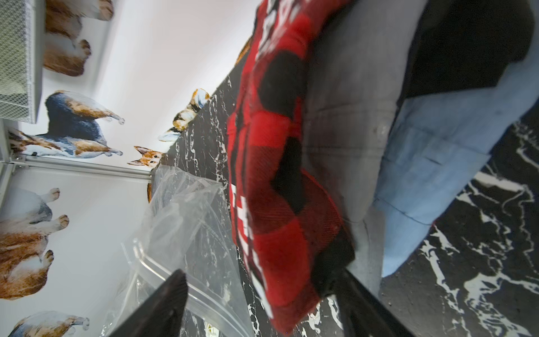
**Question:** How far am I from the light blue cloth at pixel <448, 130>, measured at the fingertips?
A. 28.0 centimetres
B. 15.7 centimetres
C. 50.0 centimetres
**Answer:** B. 15.7 centimetres

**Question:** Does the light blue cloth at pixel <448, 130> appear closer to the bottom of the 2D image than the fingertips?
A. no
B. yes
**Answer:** A. no

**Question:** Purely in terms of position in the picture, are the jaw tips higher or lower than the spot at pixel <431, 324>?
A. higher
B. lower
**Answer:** A. higher

